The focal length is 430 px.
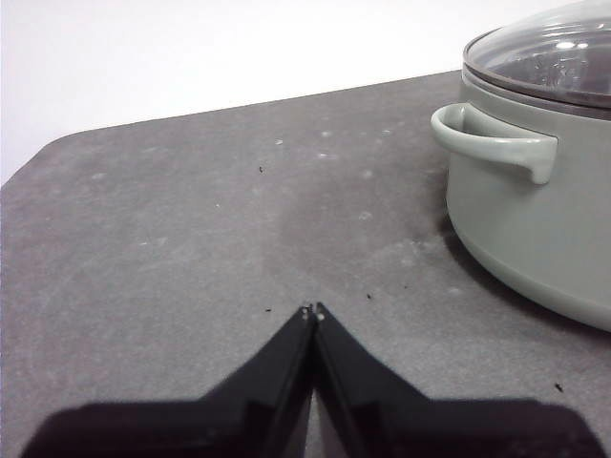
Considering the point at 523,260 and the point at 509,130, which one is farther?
the point at 523,260

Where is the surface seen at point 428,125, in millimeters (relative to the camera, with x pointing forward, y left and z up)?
(561, -149, 135)

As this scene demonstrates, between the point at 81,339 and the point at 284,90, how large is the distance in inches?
22.21

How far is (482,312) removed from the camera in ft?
0.926

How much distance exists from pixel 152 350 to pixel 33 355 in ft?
0.284

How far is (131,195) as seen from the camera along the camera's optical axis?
1.644 feet

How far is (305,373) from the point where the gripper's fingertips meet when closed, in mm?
25

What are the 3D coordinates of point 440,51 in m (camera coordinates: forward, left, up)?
(0.756, -0.222, 0.311)

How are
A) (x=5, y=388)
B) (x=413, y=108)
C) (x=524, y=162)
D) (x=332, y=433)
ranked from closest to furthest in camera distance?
(x=332, y=433)
(x=524, y=162)
(x=5, y=388)
(x=413, y=108)

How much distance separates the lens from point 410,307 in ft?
0.965

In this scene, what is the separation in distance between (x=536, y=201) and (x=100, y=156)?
58.5 centimetres

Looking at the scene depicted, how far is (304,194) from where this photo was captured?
0.451 m

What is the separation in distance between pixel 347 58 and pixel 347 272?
1.717ft

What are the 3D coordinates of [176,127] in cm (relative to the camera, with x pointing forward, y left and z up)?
(69.9, 22.0, 16.5)

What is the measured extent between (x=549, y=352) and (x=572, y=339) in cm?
1.9

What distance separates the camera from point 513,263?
25.9 centimetres

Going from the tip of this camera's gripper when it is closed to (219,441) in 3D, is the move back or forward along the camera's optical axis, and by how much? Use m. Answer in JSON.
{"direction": "back", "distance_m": 0.081}

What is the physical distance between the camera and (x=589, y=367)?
0.780 feet

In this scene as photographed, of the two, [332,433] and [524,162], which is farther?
[524,162]

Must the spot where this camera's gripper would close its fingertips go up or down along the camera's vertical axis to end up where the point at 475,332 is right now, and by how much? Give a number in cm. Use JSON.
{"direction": "down", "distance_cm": 3.7}

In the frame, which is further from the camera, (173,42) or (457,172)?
(173,42)

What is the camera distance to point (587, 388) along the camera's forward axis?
0.228 metres

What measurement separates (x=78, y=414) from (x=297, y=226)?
0.344 m

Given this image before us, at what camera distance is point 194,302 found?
0.327 metres

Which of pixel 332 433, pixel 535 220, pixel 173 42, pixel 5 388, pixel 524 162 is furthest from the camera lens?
pixel 173 42

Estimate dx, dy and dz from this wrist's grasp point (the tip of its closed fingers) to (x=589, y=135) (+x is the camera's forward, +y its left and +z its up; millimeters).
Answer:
(63, -124, 69)

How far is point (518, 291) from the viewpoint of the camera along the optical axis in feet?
0.888
